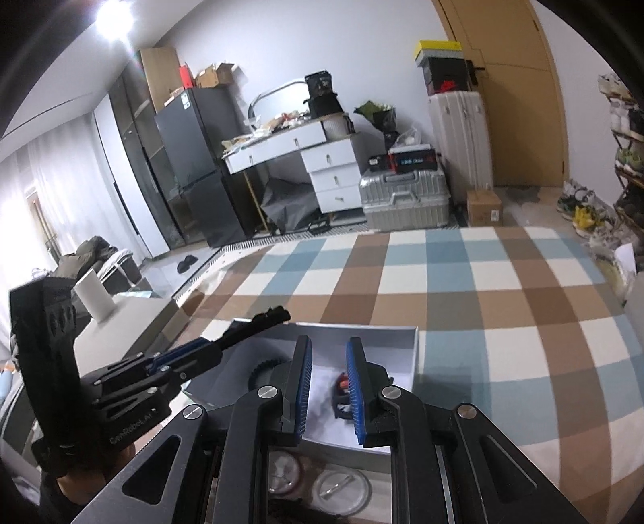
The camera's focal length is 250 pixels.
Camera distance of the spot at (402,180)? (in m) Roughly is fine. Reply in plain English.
Measured from the camera, the spot at (402,180) is 1.2 meters away.
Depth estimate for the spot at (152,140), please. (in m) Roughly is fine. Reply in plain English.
Along the camera's viewing axis, the spot at (152,140) is 1.6 meters out.
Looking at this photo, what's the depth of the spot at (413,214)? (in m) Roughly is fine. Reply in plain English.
From the lens, the spot at (413,214) is about 1.2 meters away.
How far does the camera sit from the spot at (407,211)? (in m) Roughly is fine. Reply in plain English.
Seen from the camera, the spot at (407,211) lies at a depth of 1.2 meters.
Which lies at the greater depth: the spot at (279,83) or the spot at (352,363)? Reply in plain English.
Between the spot at (279,83) and the spot at (352,363), the greater distance from the camera belongs to the spot at (279,83).
